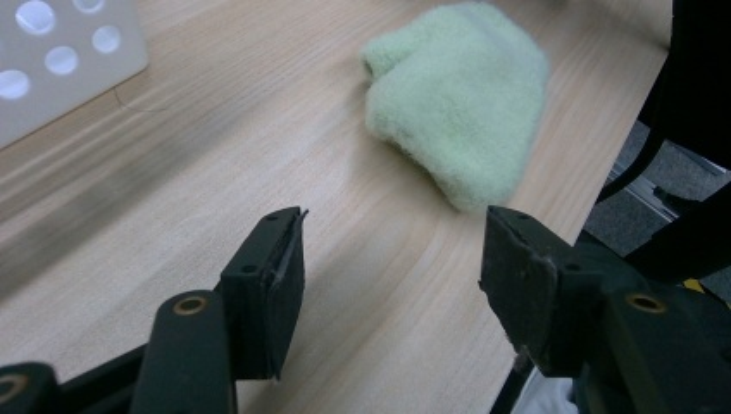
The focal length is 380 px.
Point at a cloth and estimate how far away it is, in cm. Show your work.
Pixel: (457, 68)
Opposite edges: (393, 33), (528, 153)
Span in the image = √((528 − 393)² + (153 − 33)²) = 181 px
Real span ≈ 7.5 cm
Distance from the camera = focal length × real span / span in the image = 380 × 7.5 / 181 = 15.7 cm
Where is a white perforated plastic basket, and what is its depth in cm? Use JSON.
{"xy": [71, 40], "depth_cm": 11.1}
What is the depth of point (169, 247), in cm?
12.0
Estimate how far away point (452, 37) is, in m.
0.155
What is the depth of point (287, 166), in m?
0.144
